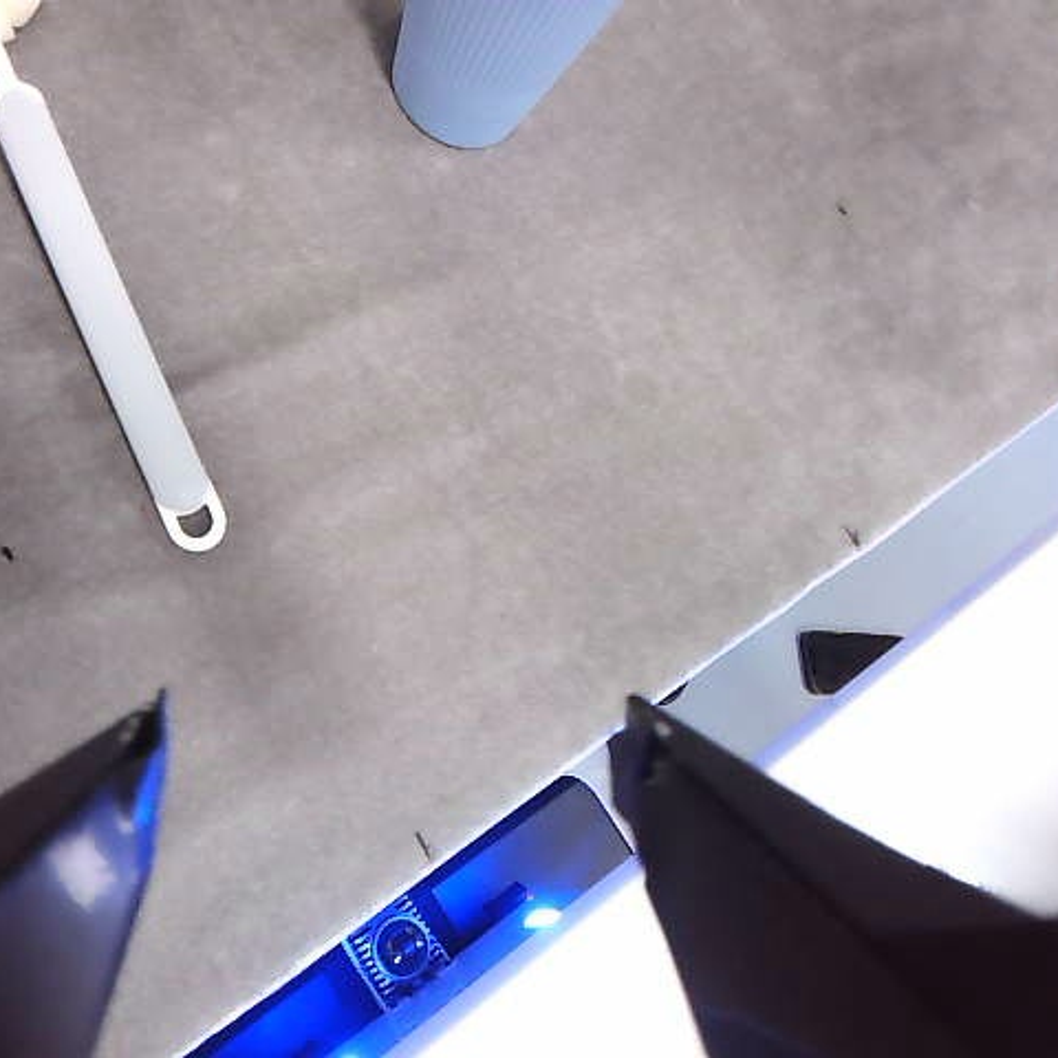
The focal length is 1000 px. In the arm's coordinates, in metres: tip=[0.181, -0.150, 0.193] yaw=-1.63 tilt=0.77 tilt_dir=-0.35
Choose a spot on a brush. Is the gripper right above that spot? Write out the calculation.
Brush: at (93, 274)
Where the gripper would land: (228, 841)
Offset right in the picture ≈ -0.057 m
Offset up in the picture ≈ 0.172 m
Picture right, in the arm's axes = (cos(yaw), sin(yaw)) = (cos(-1.63), sin(-1.63)) = (-0.059, -0.998)
Picture up, in the arm's axes = (-sin(yaw), cos(yaw)) = (0.998, -0.059)
Move = offset right × picture right + offset up × picture up = -0.057 × (-0.059, -0.998) + 0.172 × (0.998, -0.059) = (0.175, 0.047) m
New position = tip + move = (0.181, -0.150) + (0.175, 0.047) = (0.356, -0.103) m
Distance to move = √(0.175² + 0.047²) = 0.181 m
Lined up (within 0.02 m)? 0.181 ≥ 0.02, so no
